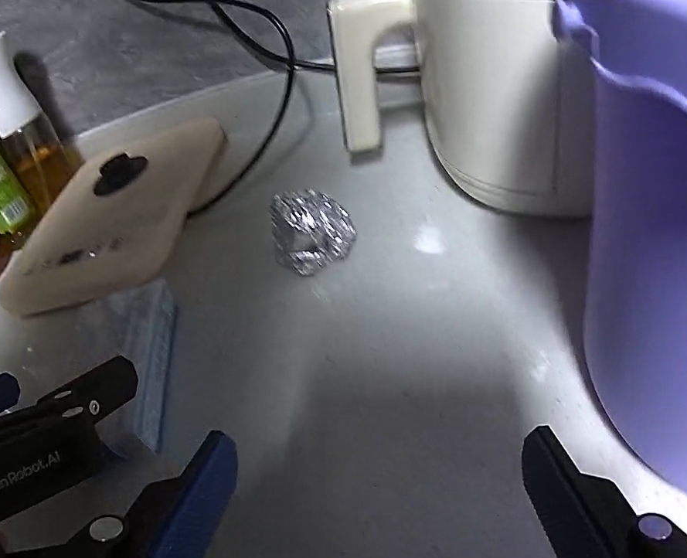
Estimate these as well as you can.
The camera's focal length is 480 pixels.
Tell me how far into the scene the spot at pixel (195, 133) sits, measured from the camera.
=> That's 16.4 in.
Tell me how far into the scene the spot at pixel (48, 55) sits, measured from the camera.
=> That's 15.6 in.
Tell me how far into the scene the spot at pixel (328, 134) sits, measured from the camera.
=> That's 16.2 in.
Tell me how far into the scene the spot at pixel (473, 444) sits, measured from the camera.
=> That's 7.1 in.
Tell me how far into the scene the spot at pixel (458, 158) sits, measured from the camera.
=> That's 10.9 in.
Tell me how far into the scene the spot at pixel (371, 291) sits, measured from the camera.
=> That's 10.2 in.
